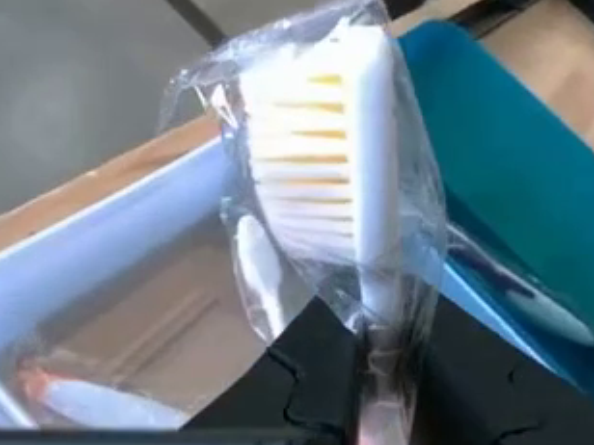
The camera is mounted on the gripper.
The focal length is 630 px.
I want to know how far the wrapped white toothbrush seen at (334,160) is from the blue bin seen at (567,278). No need to be exact.

Best guess: 28 cm.

I want to know how far the white bin seen at (83,316) is from the spot at (107,135). No need to be exact.

Best guess: 122 cm.

I want to know how far the spot at (292,4) is from the spot at (340,432). No need to be exact.

Best guess: 199 cm.

